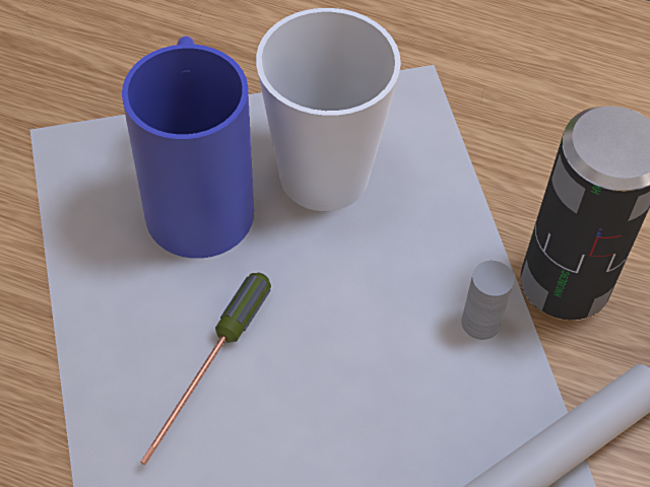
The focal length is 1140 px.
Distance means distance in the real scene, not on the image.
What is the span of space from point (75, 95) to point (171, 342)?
0.195 m

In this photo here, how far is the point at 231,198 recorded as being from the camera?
63.6cm

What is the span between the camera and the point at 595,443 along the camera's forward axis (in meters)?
0.590

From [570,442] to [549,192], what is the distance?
129 millimetres

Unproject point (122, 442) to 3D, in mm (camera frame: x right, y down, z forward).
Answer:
(-107, 105, 605)

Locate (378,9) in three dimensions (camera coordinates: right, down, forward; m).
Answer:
(0.037, -0.162, 0.789)

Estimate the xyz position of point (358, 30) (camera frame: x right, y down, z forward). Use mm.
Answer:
(19, -120, 645)

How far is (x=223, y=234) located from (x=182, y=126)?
68mm

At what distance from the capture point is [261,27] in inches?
30.57

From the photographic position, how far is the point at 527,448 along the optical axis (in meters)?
0.583

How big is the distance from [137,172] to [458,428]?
8.83 inches

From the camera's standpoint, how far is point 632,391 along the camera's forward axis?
60.1 cm

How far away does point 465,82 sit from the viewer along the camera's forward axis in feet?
2.472

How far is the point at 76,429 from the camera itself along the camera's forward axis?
1.998ft

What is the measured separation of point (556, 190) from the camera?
1.894 feet

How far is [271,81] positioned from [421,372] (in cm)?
18.5

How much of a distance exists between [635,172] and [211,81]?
235 millimetres

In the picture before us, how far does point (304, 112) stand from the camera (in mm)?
600
